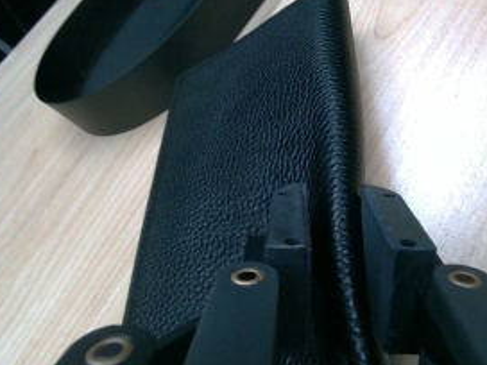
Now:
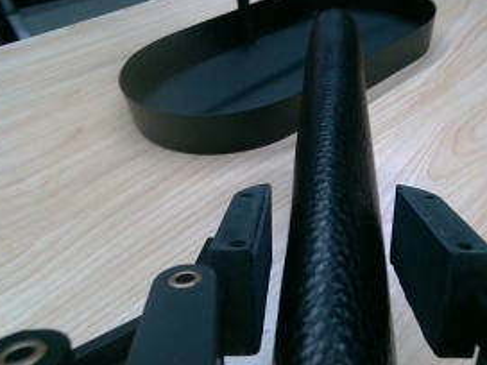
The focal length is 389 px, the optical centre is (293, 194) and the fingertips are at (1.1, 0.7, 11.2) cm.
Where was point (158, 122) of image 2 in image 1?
[94, 107]
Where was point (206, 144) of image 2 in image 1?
[142, 106]
